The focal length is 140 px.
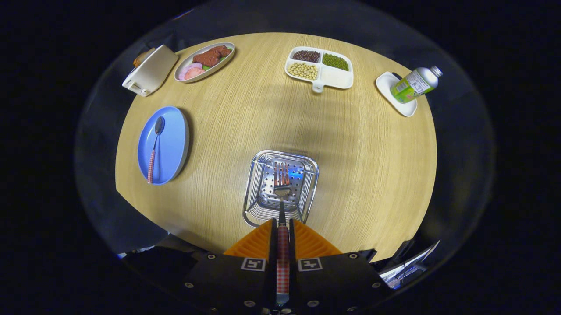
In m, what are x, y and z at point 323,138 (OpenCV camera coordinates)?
(0.070, -0.051, 0.248)

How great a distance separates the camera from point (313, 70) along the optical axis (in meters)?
0.245

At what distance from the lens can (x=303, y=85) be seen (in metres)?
0.258

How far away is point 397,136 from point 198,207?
18.37 inches

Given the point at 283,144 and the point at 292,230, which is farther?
the point at 283,144

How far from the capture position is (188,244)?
0.248 metres

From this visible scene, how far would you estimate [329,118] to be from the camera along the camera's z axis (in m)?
0.250

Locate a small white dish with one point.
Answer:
(385, 92)

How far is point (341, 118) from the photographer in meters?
0.248

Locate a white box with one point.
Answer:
(151,70)

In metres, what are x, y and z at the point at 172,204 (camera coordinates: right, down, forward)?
(-0.281, 0.117, 0.263)

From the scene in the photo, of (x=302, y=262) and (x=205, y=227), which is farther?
(x=205, y=227)

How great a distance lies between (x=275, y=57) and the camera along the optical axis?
26.8 cm

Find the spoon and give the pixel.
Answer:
[154,149]

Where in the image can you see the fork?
[282, 205]

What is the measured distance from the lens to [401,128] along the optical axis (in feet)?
0.778

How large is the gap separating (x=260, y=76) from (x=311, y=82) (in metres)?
0.115

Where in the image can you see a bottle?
[415,83]

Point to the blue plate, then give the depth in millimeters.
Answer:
(175, 139), 258 millimeters

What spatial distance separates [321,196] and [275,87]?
0.866 feet

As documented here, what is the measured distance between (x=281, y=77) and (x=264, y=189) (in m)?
0.270

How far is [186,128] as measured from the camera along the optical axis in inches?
9.51

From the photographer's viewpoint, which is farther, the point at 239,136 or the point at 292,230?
the point at 239,136
